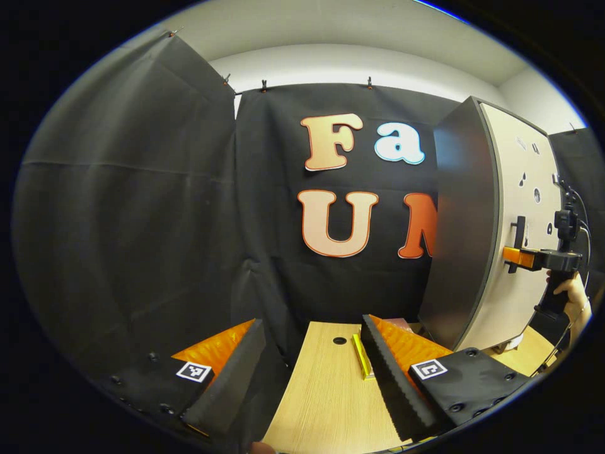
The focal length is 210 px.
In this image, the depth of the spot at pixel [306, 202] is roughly 34.7 inches.
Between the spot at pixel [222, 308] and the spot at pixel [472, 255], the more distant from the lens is the spot at pixel [222, 308].
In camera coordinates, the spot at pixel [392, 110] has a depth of 30.2 inches.
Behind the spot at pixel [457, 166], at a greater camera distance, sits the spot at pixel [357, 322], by 16.9 inches.
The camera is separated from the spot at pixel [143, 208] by 14.5 inches.
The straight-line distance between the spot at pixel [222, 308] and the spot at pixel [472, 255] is 33.2 inches.
